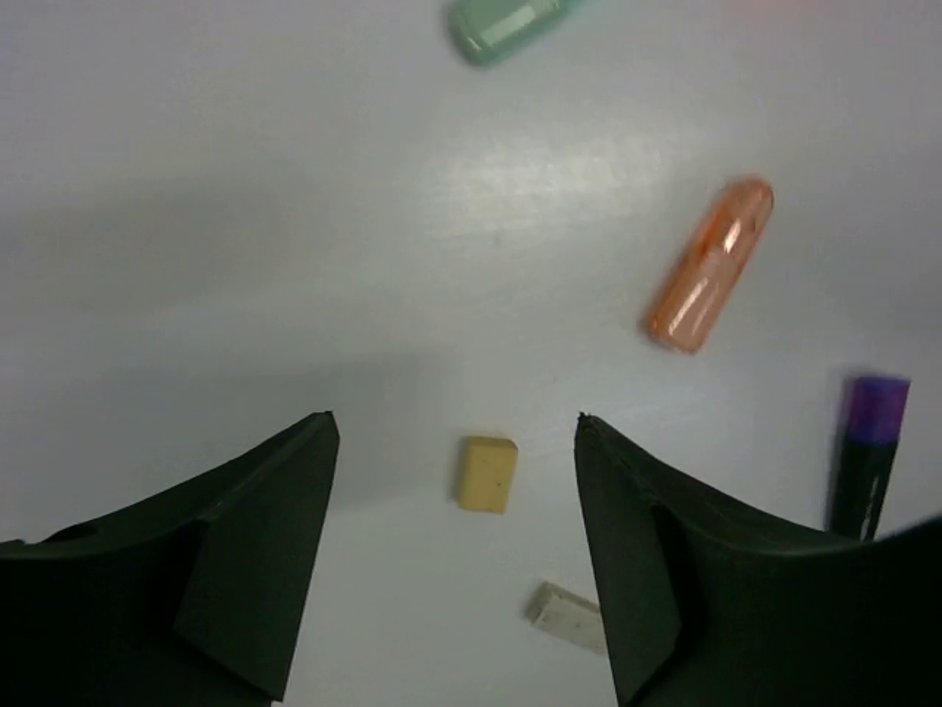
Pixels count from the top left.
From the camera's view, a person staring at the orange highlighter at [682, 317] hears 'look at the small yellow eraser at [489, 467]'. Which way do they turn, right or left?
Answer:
left
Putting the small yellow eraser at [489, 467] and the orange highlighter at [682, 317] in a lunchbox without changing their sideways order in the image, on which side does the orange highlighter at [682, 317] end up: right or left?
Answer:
right
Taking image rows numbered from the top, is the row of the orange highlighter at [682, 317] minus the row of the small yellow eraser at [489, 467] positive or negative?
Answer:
negative
